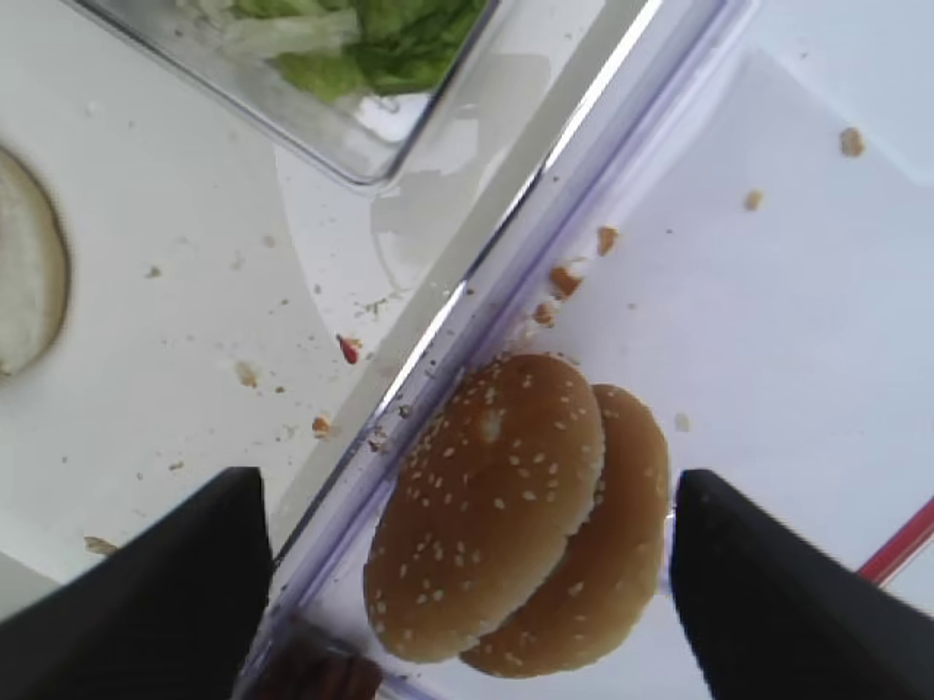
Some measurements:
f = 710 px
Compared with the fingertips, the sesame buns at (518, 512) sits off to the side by 0.4in to the right.
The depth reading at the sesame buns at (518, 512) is 6.3in.
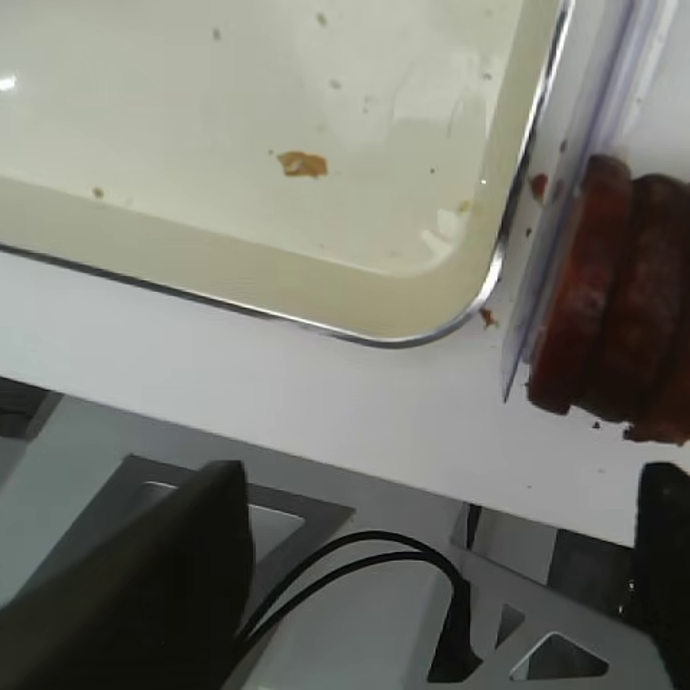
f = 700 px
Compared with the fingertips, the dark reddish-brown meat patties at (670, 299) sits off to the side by 1.8in to the right.
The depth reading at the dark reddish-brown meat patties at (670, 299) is 5.4in.
